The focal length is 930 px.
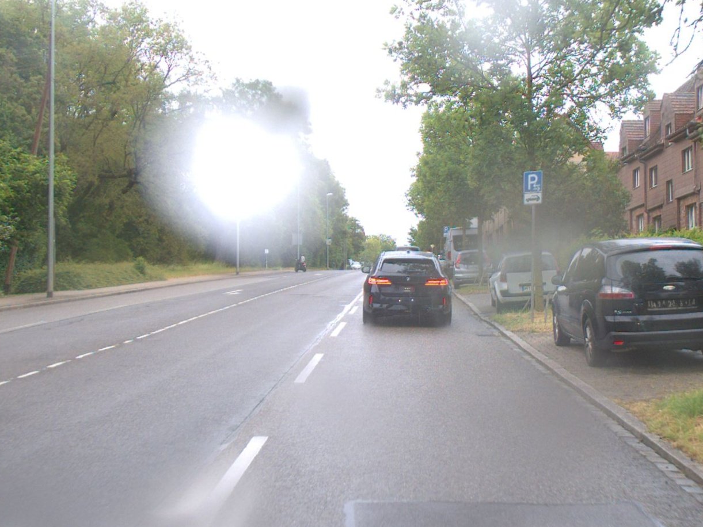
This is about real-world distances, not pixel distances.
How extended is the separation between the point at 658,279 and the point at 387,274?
782cm

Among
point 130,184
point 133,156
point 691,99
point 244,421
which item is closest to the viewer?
point 244,421

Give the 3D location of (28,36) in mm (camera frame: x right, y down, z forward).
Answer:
(-17038, -11459, 50118)

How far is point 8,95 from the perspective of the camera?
46.5 meters

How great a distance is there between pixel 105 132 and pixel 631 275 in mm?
56311

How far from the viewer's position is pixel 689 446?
23.7 ft

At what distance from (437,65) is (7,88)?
109 feet

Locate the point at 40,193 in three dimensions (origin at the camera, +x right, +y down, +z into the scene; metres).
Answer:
(-10.93, -2.36, 33.52)

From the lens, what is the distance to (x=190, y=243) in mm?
65487

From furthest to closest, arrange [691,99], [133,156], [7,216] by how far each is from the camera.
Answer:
1. [133,156]
2. [691,99]
3. [7,216]

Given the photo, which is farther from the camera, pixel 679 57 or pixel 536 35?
pixel 536 35

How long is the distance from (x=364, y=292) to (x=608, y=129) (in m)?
6.64

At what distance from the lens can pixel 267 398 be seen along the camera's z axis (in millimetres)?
9690

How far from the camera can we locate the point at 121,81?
2801 inches

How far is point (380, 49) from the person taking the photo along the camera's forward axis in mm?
20390

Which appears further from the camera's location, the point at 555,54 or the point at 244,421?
the point at 555,54

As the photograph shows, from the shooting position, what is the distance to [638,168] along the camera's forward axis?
5404 centimetres

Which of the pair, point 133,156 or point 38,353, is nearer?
point 38,353

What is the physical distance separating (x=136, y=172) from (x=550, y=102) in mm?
49130

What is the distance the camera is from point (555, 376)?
11.7 m

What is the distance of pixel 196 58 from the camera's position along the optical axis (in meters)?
68.7

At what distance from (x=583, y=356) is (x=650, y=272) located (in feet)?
7.48

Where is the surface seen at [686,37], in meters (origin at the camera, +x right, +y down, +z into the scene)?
(3.06, -1.97, 8.31)
